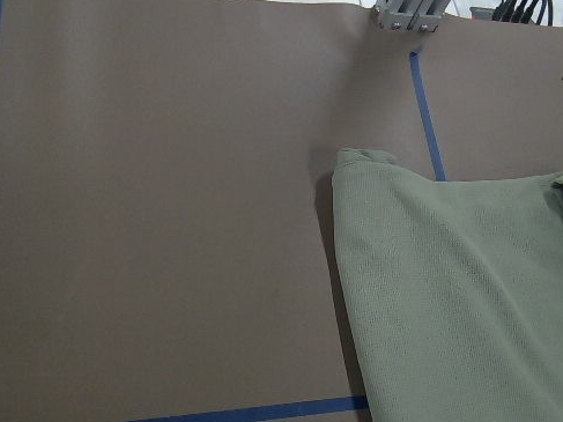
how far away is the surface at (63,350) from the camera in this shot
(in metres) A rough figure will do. In this image, the depth of the surface at (63,350) is roughly 0.38 metres.
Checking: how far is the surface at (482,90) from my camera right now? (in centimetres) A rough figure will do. Measured from the camera, the surface at (482,90) is 57 centimetres away.
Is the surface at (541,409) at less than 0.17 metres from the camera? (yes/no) No.
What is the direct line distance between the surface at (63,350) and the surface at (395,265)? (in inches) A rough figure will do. The 3D distance between the surface at (63,350) and the surface at (395,265) comes to 11 inches.
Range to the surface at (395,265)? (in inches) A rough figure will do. Relative to the camera, the surface at (395,265) sits at a depth of 18 inches.
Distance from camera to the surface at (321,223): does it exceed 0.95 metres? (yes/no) No.
